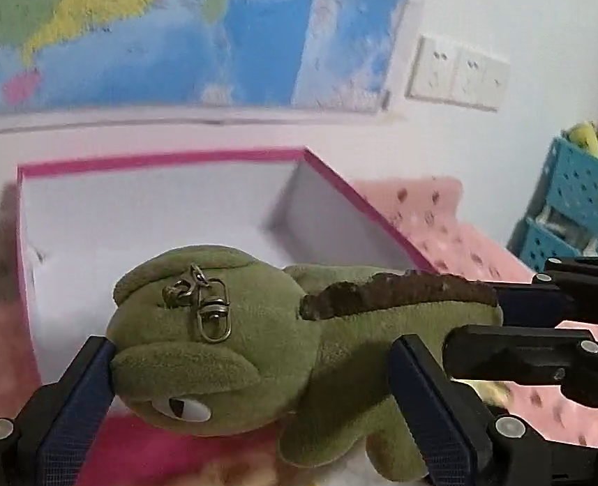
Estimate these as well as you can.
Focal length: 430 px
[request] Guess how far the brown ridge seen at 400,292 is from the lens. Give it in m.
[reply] 0.122 m
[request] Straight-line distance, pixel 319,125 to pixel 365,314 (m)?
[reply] 0.403 m
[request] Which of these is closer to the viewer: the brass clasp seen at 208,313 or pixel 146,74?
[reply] the brass clasp seen at 208,313
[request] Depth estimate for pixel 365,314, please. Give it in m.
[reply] 0.117 m
